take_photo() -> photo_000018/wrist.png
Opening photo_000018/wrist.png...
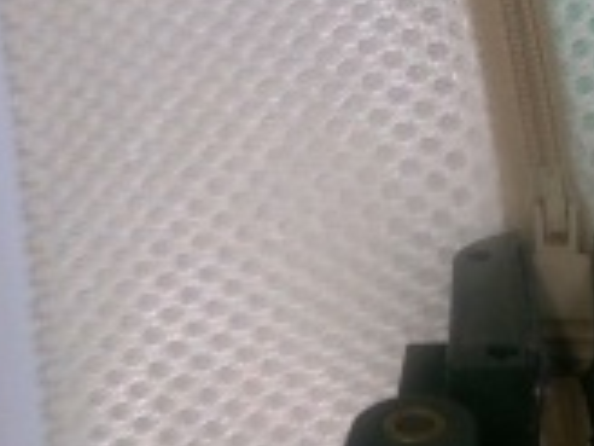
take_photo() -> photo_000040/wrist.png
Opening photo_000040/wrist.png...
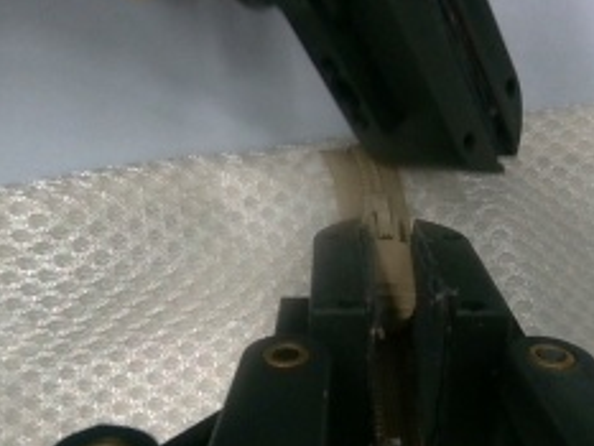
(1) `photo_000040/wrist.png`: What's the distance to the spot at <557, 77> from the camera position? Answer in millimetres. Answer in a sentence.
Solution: The spot at <557, 77> appears at a camera distance of 128 mm.
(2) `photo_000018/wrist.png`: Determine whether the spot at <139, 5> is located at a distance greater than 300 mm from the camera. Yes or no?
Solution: No
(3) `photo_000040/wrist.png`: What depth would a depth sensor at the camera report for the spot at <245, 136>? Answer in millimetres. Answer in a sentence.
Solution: The spot at <245, 136> appears at a camera distance of 128 mm.
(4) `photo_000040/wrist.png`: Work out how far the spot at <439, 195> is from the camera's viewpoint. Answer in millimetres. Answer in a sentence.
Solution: Seen from the camera, the spot at <439, 195> lies at a depth of 108 mm.
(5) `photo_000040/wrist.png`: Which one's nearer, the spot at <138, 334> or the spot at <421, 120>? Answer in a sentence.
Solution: Of the two, the spot at <138, 334> and the spot at <421, 120>, the one nearest the camera is the spot at <421, 120>.
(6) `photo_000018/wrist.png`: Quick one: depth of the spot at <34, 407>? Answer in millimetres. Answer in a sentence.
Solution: Looking through the camera, the spot at <34, 407> is about 141 mm away.
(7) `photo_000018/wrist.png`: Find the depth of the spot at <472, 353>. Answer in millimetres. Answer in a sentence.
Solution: From where the picture was taken, the spot at <472, 353> is about 76 mm away.
